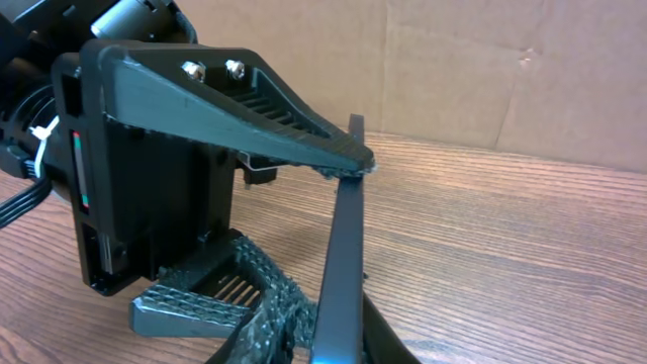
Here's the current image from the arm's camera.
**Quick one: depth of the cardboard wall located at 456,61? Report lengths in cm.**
~36.0 cm

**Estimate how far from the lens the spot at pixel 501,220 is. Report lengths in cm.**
~33.0 cm

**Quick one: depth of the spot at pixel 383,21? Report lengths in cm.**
~36.3 cm

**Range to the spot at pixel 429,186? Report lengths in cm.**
~37.4 cm

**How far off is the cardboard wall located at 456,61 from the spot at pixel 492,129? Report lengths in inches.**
~3.8 in

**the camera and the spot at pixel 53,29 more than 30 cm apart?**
no

